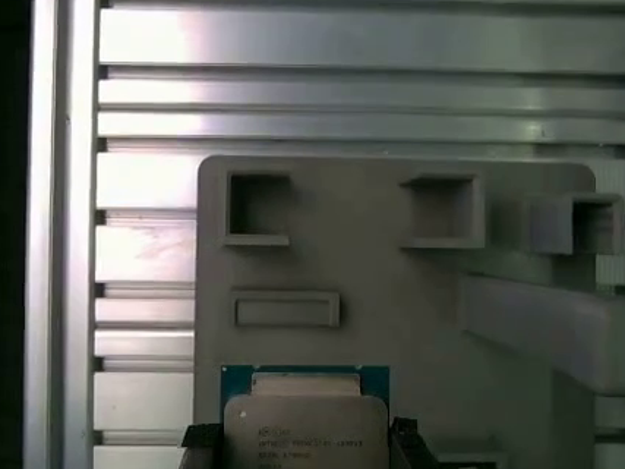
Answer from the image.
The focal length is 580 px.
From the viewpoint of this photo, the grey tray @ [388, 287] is 12.5 in away.
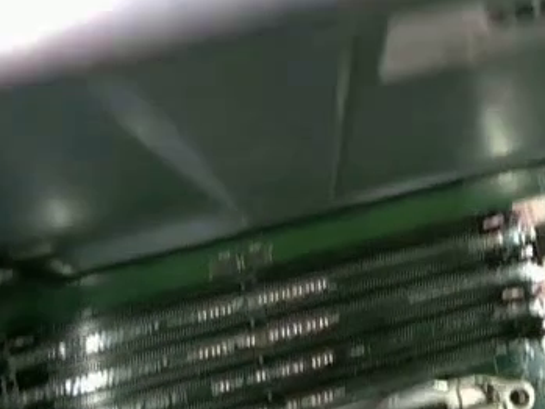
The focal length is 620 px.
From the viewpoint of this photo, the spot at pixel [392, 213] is 6.8 in away.
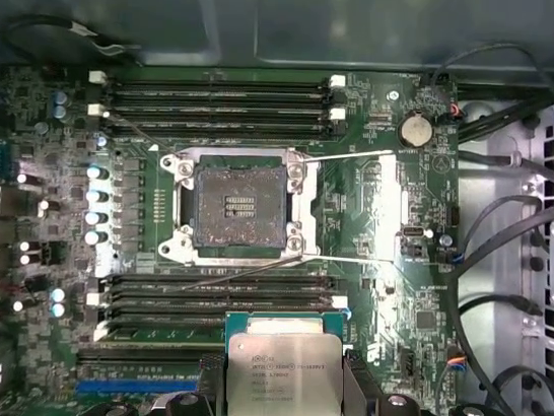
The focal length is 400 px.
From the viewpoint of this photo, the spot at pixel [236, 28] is 8.5 in away.
